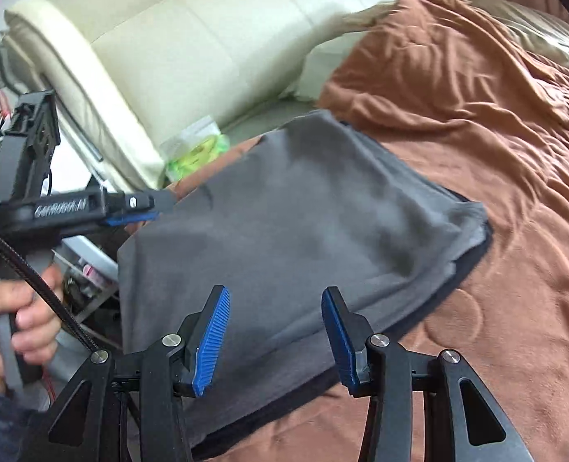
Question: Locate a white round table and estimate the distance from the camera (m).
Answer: I can't answer that: there isn't a white round table in the photo.

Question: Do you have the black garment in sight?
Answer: yep

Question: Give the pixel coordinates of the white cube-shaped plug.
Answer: This photo doesn't show any white cube-shaped plug.

